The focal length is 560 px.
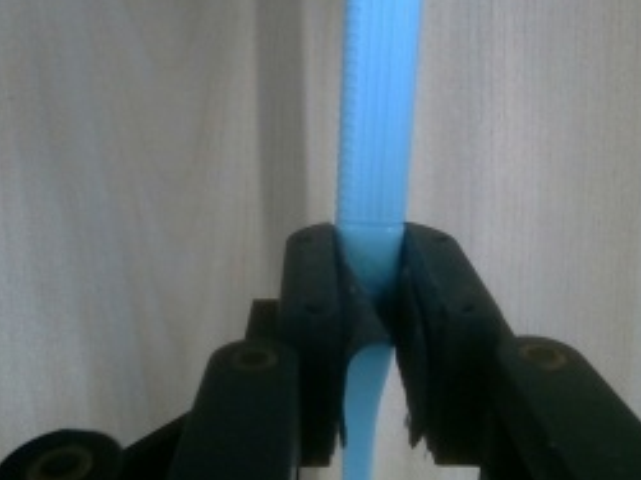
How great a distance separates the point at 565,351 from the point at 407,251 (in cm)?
2.9

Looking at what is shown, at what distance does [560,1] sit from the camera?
0.149 meters

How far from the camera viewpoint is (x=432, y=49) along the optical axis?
5.89 inches

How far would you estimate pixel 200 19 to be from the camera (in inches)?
5.66

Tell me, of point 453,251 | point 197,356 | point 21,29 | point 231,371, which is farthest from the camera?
point 197,356

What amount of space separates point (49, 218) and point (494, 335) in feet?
0.417

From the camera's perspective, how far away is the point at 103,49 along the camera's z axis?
14.4cm

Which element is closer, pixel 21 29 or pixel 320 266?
pixel 320 266

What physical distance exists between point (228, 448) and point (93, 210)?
4.53 inches

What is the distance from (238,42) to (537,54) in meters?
0.082

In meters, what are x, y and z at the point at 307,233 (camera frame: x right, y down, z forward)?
(-0.002, -0.001, 0.094)

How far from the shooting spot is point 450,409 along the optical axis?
0.073m

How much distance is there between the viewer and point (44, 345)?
0.159m

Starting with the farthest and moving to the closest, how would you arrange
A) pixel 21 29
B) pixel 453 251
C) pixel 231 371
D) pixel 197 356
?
pixel 197 356 > pixel 21 29 > pixel 453 251 > pixel 231 371

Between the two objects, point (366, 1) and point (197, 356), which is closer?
point (366, 1)

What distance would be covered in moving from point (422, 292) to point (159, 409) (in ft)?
0.374

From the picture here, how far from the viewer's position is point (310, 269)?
0.083 m

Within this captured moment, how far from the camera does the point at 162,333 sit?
0.161 meters

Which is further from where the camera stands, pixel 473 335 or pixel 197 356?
pixel 197 356

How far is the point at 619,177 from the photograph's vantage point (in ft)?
0.528

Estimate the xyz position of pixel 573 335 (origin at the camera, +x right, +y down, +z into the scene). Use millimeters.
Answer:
(77, 29, 171)

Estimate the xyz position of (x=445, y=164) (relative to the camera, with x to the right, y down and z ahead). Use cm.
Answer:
(3.5, -2.1, 15.7)

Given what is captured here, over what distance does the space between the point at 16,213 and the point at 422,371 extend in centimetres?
12.5
